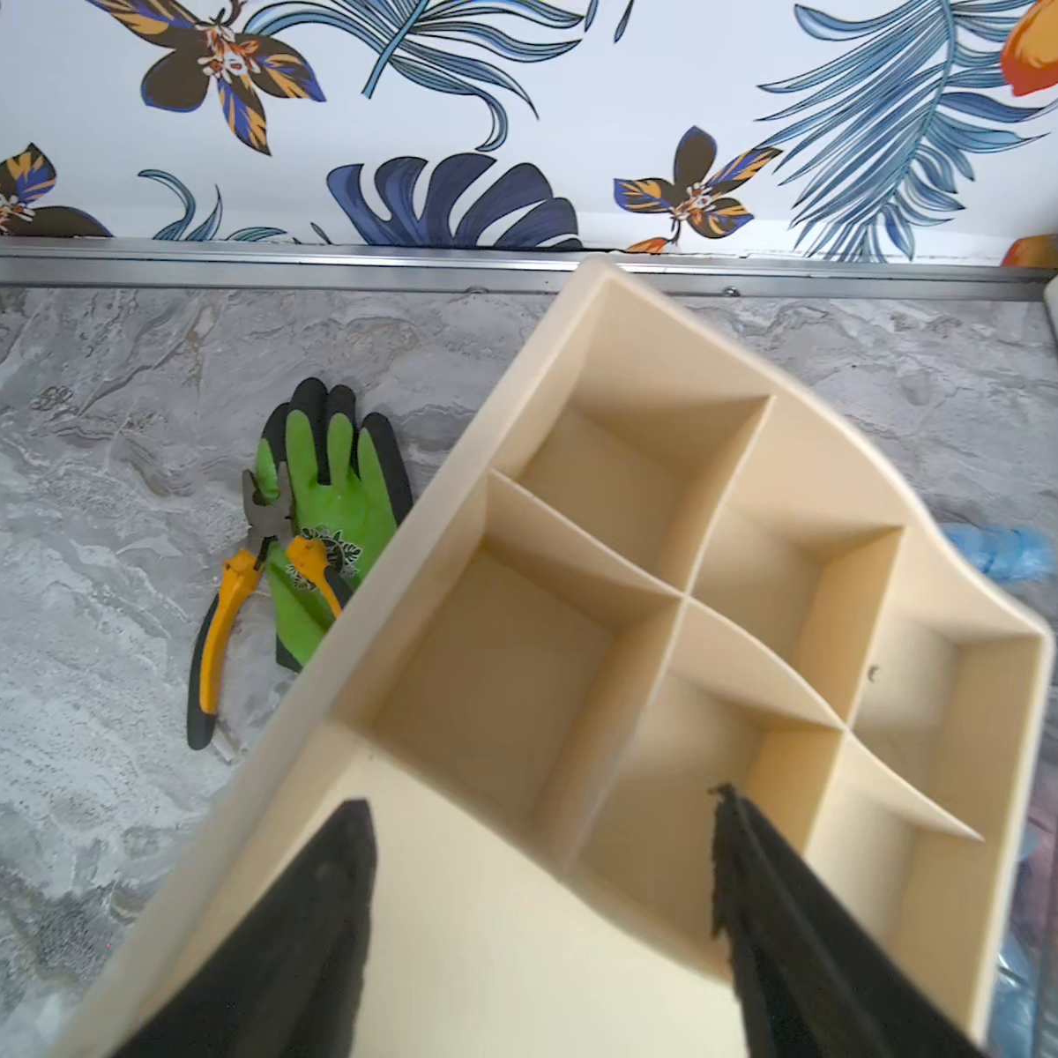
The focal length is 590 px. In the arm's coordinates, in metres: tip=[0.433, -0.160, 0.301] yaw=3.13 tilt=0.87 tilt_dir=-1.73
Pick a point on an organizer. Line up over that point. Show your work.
Organizer: at (671, 600)
Going straight down, the gripper lands at: (473, 780)
Gap right in the picture ≈ 0.028 m
Gap up in the picture ≈ 0.039 m
Picture right, in the arm's axes = (cos(yaw), sin(yaw)) = (cos(3.13), sin(3.13)) = (-1.000, 0.012)
Picture up, in the arm's axes = (-sin(yaw), cos(yaw)) = (-0.012, -1.000)
Move = gap right * picture right + gap up * picture up = 0.028 * (-1.000, 0.012) + 0.039 * (-0.012, -1.000) = (-0.028, -0.039) m
Goal = tip + move = (0.433, -0.160) + (-0.028, -0.039) = (0.405, -0.199) m
Distance to move = sqrt((-0.028)^2 + (-0.039)^2) = 0.048 m
Lined up before moving (within 0.02 m)? 0.048 >= 0.02, so no
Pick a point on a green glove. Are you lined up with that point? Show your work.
Green glove: at (347, 479)
Going straight down, the gripper lands at: (473, 780)
Gap right in the picture ≈ -0.091 m
Gap up in the picture ≈ 0.172 m
Picture right, in the arm's axes = (cos(yaw), sin(yaw)) = (cos(3.13), sin(3.13)) = (-1.000, 0.012)
Picture up, in the arm's axes = (-sin(yaw), cos(yaw)) = (-0.012, -1.000)
Move = gap right * picture right + gap up * picture up = -0.091 * (-1.000, 0.012) + 0.172 * (-0.012, -1.000) = (0.089, -0.173) m
Goal = tip + move = (0.433, -0.160) + (0.089, -0.173) = (0.522, -0.333) m
Distance to move = sqrt(0.089^2 + (-0.173)^2) = 0.195 m
Lined up (within 0.02 m)? 0.195 >= 0.02, so no
